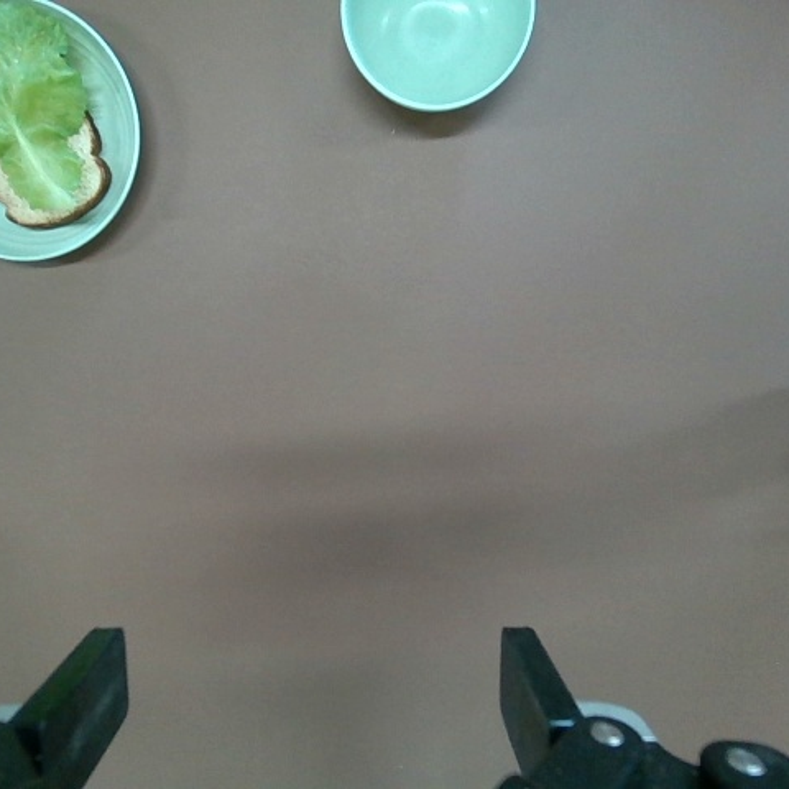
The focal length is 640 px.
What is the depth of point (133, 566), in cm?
58.0
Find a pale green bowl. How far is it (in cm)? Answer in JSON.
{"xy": [436, 56], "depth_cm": 48.2}
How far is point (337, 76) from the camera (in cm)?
49.9
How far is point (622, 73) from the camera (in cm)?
48.8
